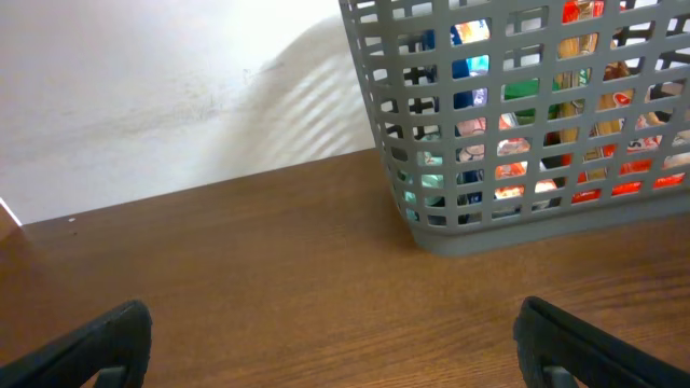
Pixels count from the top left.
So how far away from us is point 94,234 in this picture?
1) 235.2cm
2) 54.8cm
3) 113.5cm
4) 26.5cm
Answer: 2
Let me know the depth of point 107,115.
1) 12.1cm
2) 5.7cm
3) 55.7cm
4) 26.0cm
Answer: 3
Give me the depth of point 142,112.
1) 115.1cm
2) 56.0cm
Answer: 2
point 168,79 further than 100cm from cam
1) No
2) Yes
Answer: 1
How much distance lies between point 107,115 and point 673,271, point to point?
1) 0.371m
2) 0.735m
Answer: 2
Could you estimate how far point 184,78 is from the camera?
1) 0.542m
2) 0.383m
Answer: 1
